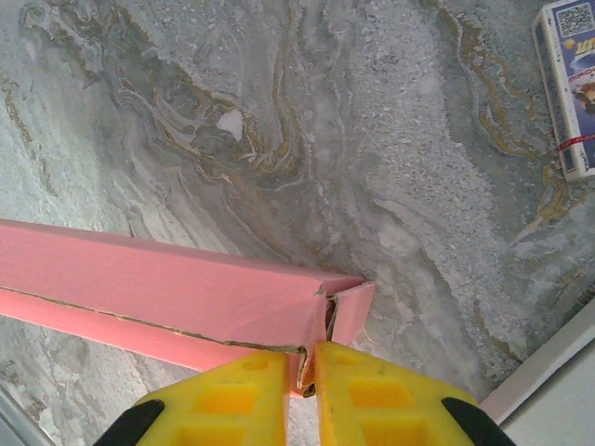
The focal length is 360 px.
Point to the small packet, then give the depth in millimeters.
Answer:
(569,88), 175 millimeters

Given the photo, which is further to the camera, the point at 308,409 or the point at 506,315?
the point at 308,409

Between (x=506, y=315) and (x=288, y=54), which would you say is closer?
(x=506, y=315)

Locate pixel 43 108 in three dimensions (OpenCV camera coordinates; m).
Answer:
(-0.211, -0.095, 0.296)

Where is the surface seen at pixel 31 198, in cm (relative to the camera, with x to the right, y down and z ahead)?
(-22.3, -2.1, 29.9)

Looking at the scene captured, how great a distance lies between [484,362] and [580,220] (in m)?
0.092

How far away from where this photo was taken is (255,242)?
0.242 metres

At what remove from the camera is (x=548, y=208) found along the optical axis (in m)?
0.194

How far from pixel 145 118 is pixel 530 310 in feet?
0.918

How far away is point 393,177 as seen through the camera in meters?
0.217

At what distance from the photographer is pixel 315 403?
0.229 meters

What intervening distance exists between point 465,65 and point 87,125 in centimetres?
27.3

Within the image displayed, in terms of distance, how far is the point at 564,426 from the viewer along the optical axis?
16.4 cm

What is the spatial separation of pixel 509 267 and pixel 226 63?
21.9 cm

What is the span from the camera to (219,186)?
0.250m

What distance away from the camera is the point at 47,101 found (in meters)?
0.295

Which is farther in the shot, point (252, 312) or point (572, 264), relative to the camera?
point (572, 264)

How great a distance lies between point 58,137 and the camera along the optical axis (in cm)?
29.1
